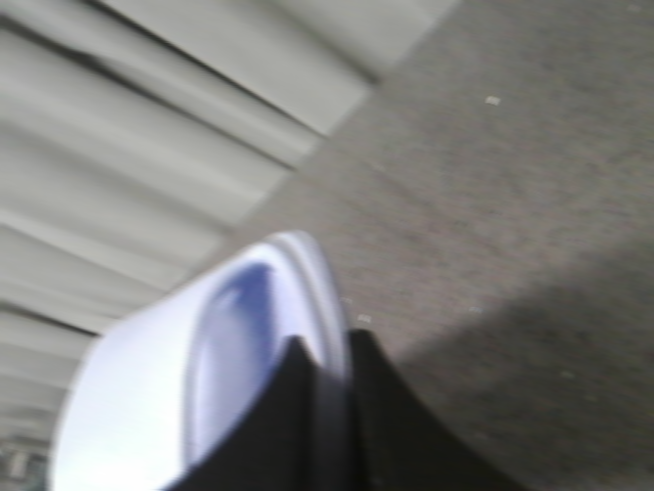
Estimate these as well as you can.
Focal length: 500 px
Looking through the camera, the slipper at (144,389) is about 15 cm away.
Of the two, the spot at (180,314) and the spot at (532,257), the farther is the spot at (532,257).
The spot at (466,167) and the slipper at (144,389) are 33 cm apart.
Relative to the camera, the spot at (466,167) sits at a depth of 42 cm.
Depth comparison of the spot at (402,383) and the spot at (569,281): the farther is the spot at (569,281).
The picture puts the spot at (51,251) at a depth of 81 cm.
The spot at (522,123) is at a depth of 39 cm.
